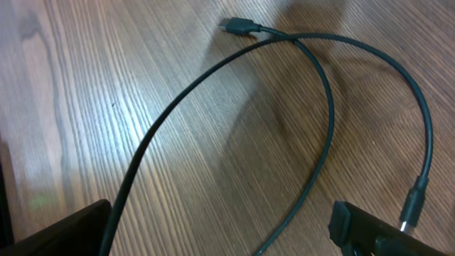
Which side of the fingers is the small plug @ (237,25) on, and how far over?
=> Right 1.1 centimetres
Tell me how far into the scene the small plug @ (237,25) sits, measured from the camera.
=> 22.2 centimetres
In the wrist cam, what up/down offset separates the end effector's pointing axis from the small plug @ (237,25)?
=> Up 6.8 centimetres
